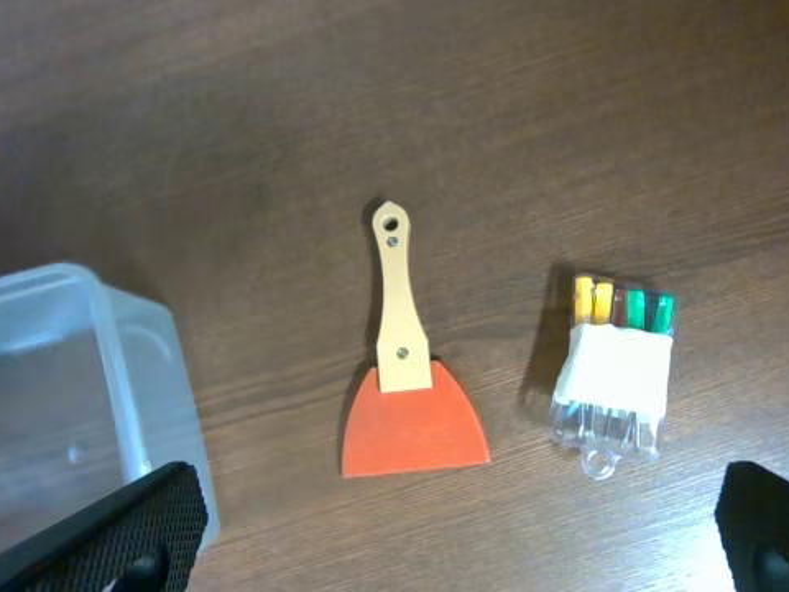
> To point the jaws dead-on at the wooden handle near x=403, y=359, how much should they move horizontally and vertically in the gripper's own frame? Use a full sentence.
To line the gripper up with the wooden handle near x=403, y=359 in its own frame, it should move 1.3 inches left and 4.5 inches down.
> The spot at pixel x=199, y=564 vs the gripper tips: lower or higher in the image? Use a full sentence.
In the image, the spot at pixel x=199, y=564 appears lower than the gripper tips.
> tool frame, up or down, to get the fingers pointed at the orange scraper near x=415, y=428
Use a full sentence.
For pointing at the orange scraper near x=415, y=428, the required vertical shift in the gripper frame is down.
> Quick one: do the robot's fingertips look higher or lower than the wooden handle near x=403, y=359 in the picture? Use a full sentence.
In the picture, the robot's fingertips appear lower than the wooden handle near x=403, y=359.
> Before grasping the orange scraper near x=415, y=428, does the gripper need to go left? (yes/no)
yes
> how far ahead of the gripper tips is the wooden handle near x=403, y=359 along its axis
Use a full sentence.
Depth-wise, along the approach, the wooden handle near x=403, y=359 lies in front of the fingers by 9.1 inches.
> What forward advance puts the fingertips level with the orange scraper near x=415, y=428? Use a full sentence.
In the pointing direction, the distance still to close between the jaws and the orange scraper near x=415, y=428 is 8.3 inches.
